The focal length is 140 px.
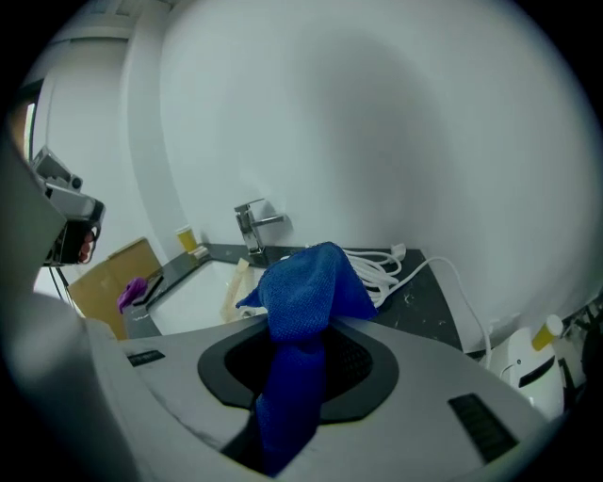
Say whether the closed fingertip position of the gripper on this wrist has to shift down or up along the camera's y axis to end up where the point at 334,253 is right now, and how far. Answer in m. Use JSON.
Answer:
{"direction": "up", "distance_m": 0.042}

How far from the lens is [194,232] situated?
35.15 inches

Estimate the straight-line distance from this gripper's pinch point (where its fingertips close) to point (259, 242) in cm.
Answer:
44.0

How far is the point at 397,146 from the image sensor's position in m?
0.29

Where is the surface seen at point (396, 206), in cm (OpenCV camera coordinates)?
(26.5, -9.2, 35.5)

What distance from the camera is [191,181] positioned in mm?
688

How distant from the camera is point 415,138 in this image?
26.5 centimetres

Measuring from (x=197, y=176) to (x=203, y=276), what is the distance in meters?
0.54

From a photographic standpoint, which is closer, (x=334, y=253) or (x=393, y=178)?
(x=334, y=253)

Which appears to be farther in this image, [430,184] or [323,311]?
[430,184]

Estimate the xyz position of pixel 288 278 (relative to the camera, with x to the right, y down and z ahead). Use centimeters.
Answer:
(-0.9, 2.7, 9.7)

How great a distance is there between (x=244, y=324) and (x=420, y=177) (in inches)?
18.49

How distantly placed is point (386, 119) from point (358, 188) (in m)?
0.21

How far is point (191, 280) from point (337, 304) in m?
0.69

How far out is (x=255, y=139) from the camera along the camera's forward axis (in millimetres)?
433

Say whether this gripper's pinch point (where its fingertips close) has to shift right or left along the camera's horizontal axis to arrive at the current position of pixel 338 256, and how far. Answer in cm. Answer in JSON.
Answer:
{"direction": "right", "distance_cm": 3.5}

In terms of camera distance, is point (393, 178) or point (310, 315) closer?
point (310, 315)

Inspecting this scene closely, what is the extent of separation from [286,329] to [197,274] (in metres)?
0.69

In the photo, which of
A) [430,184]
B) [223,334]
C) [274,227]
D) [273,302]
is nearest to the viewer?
[223,334]

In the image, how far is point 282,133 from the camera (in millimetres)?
390

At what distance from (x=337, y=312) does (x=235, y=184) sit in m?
0.62

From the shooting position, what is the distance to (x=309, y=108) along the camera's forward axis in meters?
0.33

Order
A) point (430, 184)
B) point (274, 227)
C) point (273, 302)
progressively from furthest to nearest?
1. point (274, 227)
2. point (430, 184)
3. point (273, 302)

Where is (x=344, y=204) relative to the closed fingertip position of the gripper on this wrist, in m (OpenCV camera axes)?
(0.134, -0.157, 0.305)

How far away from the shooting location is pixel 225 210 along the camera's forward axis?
64.2cm

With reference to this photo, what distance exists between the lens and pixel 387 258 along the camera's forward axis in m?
0.36

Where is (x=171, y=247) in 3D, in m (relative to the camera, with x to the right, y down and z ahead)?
(-0.940, 0.055, 0.817)
